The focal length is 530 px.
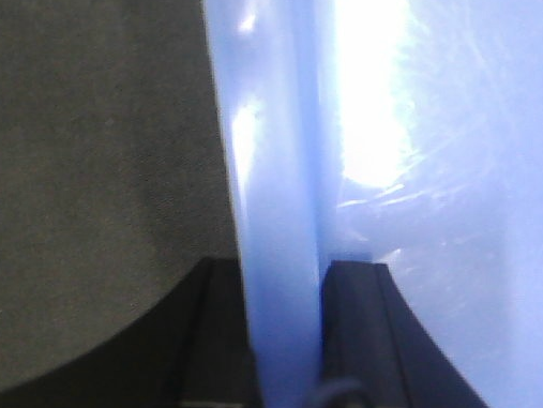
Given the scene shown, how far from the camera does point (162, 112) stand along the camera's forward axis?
10.24 inches

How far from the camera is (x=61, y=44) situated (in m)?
0.260

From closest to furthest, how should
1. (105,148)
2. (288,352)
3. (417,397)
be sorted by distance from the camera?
(417,397) < (288,352) < (105,148)

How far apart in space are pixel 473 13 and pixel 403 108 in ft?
0.087

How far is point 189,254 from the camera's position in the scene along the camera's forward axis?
26.7 cm

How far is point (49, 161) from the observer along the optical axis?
0.885 feet

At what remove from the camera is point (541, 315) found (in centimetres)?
14.1

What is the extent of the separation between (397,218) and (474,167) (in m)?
0.023

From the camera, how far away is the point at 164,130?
0.856 feet

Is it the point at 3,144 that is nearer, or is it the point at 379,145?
the point at 379,145

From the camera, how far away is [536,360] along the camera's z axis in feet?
0.472

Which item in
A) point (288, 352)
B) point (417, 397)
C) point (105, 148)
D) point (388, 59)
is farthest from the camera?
point (105, 148)

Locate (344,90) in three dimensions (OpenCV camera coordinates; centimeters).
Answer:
(1.8, -2.8, 12.7)

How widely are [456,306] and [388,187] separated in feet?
0.125

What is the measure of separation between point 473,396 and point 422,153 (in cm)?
7.2

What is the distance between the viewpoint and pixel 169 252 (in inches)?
10.61

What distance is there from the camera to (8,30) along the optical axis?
0.854 feet

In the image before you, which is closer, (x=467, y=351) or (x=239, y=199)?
(x=239, y=199)

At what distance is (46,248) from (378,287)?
0.720ft

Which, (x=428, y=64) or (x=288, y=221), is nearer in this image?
(x=288, y=221)

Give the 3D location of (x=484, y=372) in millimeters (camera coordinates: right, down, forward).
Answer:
(58, 46, 147)

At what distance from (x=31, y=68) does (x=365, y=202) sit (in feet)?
0.666

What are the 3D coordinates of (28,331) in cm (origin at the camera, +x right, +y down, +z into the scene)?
(-12.6, 6.6, 28.1)
